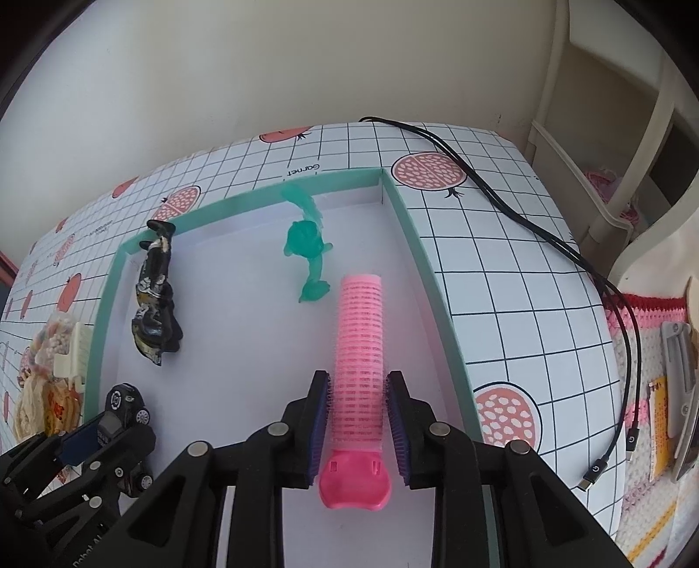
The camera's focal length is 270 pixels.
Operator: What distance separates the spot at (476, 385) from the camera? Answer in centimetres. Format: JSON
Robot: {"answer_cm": 12.9}
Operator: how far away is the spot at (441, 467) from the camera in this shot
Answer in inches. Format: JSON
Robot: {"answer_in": 2.4}
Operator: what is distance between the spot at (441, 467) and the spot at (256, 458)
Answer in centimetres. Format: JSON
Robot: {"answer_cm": 5.0}
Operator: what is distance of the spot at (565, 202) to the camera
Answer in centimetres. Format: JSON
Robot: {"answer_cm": 24.2}
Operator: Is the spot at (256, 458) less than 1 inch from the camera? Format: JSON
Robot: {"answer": false}
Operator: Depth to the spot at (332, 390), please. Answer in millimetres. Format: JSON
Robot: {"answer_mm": 114}
